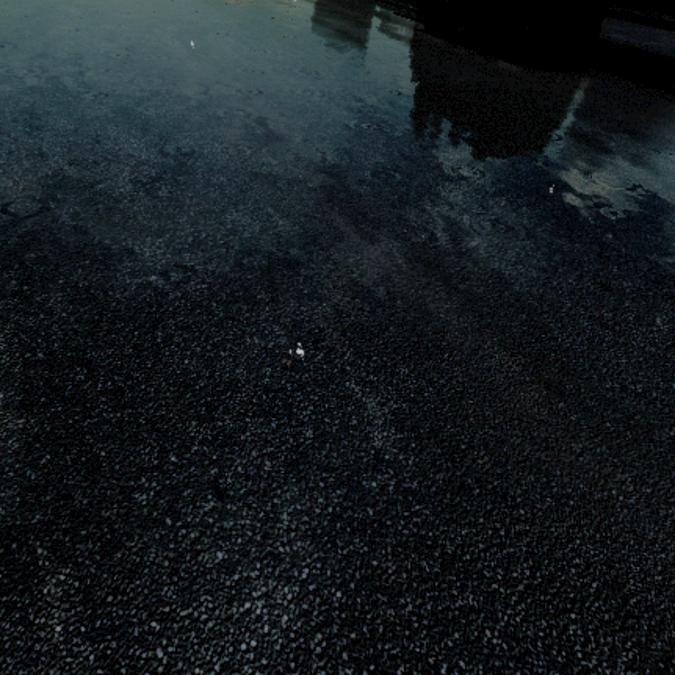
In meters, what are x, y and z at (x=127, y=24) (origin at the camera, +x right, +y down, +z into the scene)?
(-2.53, -3.73, 6.00)

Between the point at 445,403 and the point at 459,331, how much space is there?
0.41m

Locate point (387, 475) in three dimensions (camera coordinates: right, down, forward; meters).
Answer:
(0.13, 0.38, 1.36)

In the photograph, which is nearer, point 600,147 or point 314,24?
point 600,147

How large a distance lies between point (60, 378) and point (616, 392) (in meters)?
1.82

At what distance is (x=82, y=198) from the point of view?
2396 millimetres

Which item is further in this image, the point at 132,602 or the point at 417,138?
the point at 417,138

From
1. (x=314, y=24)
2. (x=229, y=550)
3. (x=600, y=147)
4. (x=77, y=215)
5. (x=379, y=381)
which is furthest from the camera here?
(x=314, y=24)

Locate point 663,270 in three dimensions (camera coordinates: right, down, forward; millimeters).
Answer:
(1561, -317, 2570)

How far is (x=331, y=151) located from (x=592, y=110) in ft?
10.4

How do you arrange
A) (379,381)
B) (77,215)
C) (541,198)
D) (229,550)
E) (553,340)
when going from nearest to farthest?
1. (229,550)
2. (379,381)
3. (553,340)
4. (77,215)
5. (541,198)

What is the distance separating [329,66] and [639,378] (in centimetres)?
473

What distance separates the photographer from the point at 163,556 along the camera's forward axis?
1090mm

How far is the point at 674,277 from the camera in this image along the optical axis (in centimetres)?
252

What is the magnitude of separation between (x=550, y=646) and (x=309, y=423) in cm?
78

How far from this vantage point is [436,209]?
281 centimetres

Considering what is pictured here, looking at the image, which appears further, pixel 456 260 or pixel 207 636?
pixel 456 260

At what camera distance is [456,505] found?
132 cm

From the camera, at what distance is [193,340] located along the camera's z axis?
1686 millimetres

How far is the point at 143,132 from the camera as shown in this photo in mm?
3207

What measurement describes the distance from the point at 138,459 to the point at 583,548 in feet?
3.79

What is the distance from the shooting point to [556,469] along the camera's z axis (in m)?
1.47

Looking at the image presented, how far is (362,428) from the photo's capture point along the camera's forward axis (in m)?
1.48
